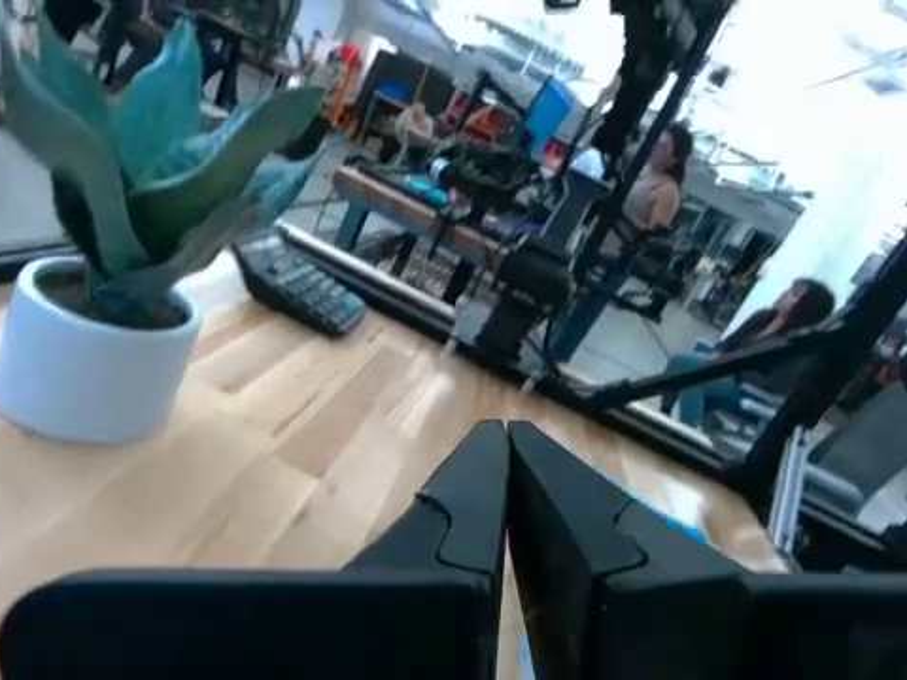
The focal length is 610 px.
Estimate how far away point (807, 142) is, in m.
4.364
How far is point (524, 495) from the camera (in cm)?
8.7
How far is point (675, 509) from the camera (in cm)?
62.8
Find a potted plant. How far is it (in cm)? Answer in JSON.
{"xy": [163, 187], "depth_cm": 28.1}
